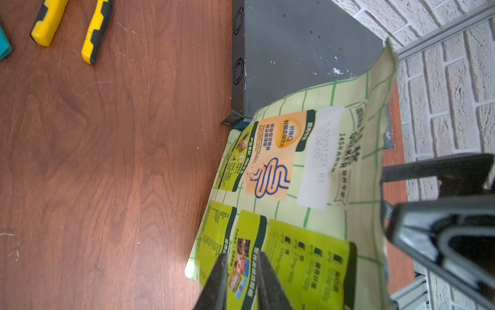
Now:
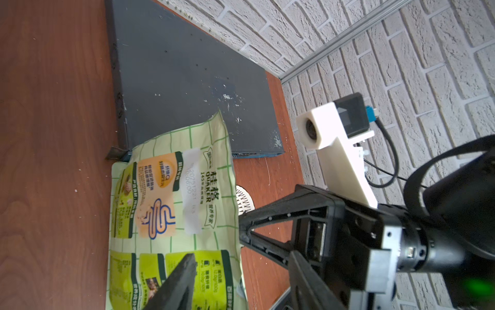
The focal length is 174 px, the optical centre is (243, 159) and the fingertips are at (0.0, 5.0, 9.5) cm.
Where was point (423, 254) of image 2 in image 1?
out of view
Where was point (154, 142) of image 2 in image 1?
[283, 101]
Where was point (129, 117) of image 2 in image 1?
[248, 84]
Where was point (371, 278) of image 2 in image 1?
out of view
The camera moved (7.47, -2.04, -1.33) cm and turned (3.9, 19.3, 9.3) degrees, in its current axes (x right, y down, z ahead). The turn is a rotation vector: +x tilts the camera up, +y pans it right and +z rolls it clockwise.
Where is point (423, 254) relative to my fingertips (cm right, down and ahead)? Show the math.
Match in image 1: out of view, so can't triangulate
Depth ≈ 13.9 cm
Right of the camera ≈ 14.5 cm
Down from the camera ≈ 7.1 cm
Offset = (right, down, depth) − fingertips = (14.5, 7.1, 13.9) − (0.0, 5.0, 9.5) = (14.5, 2.1, 4.4) cm
Between the fingers? no
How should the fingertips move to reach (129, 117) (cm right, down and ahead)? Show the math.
Match in image 1: (248, 84)
Lens distortion: small
With the camera's turn undone = (248, 84) rotated by (-3.9, -19.3, -9.3) degrees = (177, 99)
Parallax in x = 177 − 129 = 48 px
Pixels from centre = 177 − 243 = -66 px
Depth = (focal length × move right − pixels from centre × move ahead) / parallax = (174 × 7.47 − (-66) × (-1.33)) / 48 = (1299.78 − 87.78) / 48 = 1212 / 48 = 25.2 cm
Right of the camera ≈ -16.6 cm
Down from the camera ≈ -5.7 cm
Offset = (right, down, depth) − fingertips = (-16.6, -5.7, 25.2) − (0.0, 5.0, 9.5) = (-16.6, -10.7, 15.7) cm
Between the fingers? no
